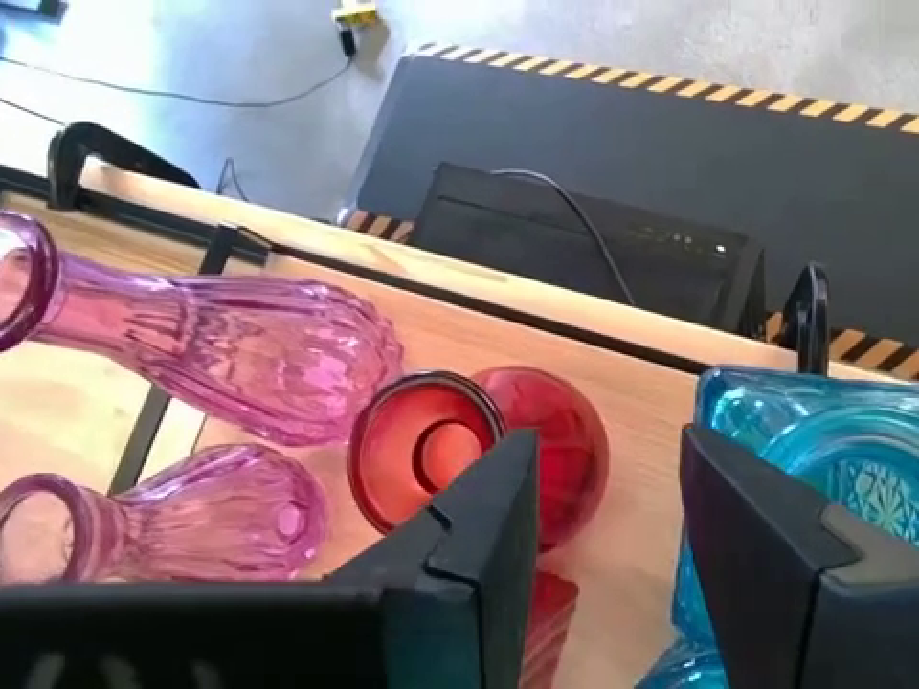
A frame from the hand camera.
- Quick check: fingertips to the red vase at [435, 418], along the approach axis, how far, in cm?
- About 5.2 centimeters.
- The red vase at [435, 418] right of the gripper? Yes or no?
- No.
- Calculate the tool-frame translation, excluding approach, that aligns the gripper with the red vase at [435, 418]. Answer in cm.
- Left by 4.2 centimeters; down by 2.1 centimeters.
